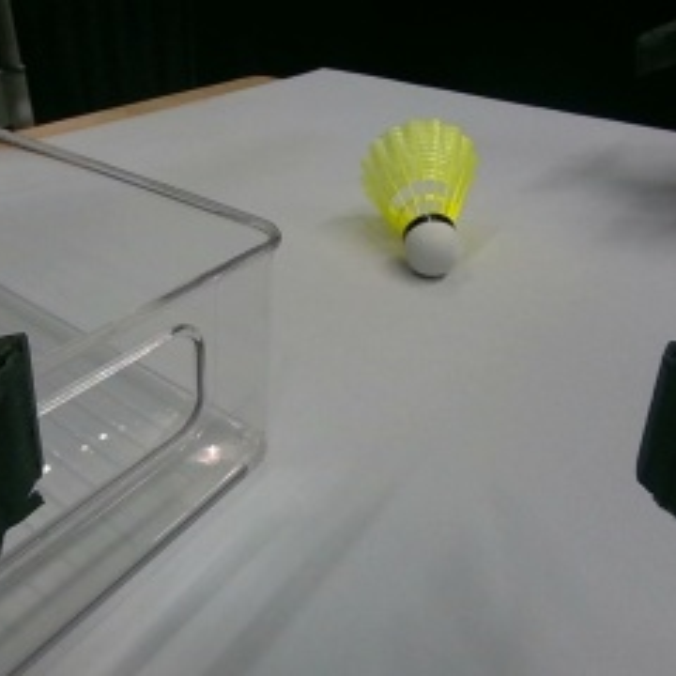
**Question:** teleop here, will the shuttlecock fit between the pads at 10 cm open? True or false?
**Answer:** true

